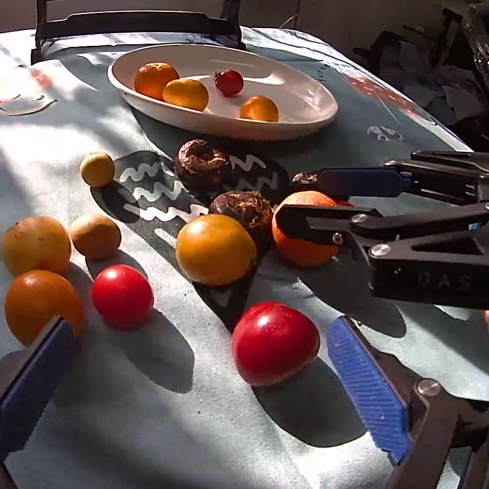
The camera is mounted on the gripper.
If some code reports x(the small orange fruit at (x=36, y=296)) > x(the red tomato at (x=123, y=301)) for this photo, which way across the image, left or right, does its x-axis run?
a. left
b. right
a
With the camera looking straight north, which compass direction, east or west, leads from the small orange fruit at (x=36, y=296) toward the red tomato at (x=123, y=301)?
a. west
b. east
b
